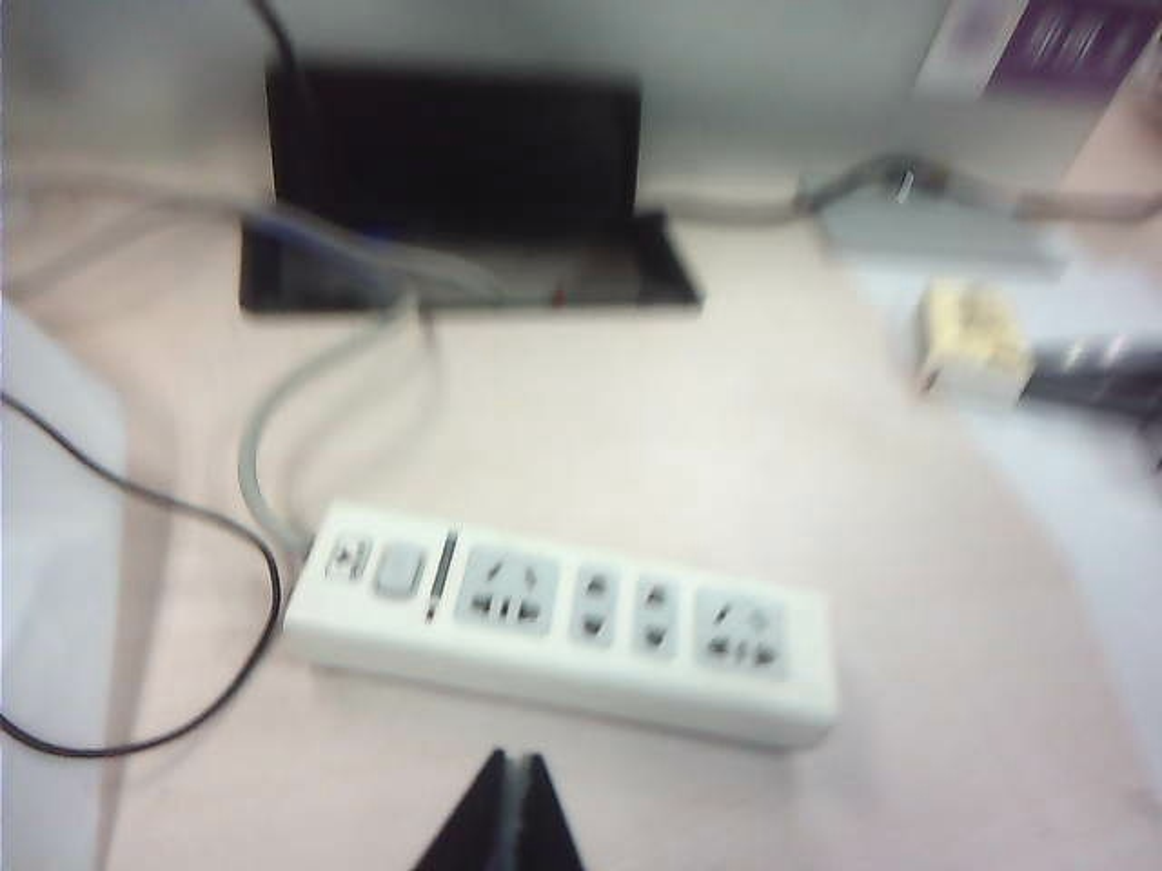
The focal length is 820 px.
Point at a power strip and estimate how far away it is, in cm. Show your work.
Pixel: (478, 608)
Edges: (300, 576), (834, 676)
Apparent span = √((834 − 300)² + (676 − 576)²) = 543 px
Physical span ≈ 19.3 cm
Distance from the camera = focal length × physical span ÷ apparent span = 820 × 19.3 ÷ 543 = 29.1 cm
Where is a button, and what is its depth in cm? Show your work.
Pixel: (396, 579)
Edges: (391, 596), (406, 544)
Apparent span = √((406 − 391)² + (596 − 544)²) = 54 px
Physical span ≈ 2.1 cm
Distance from the camera = focal length × physical span ÷ apparent span = 820 × 2.1 ÷ 54 = 31.9 cm
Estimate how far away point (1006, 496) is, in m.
0.43
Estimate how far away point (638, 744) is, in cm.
30.5
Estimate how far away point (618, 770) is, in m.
0.30
